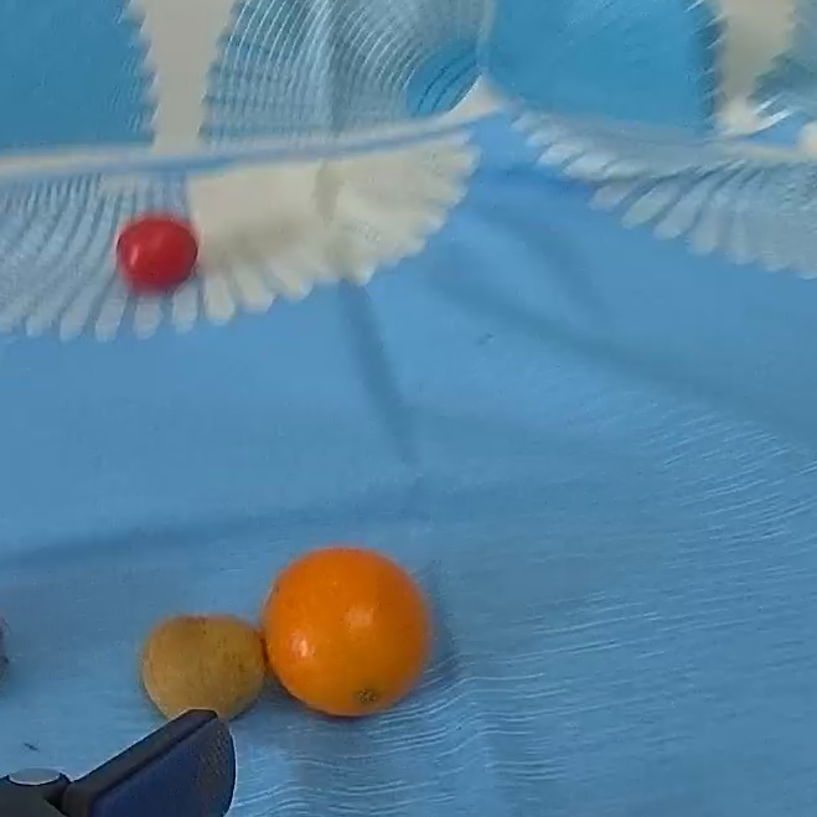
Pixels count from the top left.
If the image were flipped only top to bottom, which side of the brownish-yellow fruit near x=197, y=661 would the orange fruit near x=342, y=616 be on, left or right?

Right

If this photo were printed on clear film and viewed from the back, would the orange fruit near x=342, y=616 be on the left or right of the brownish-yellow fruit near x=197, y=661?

Left

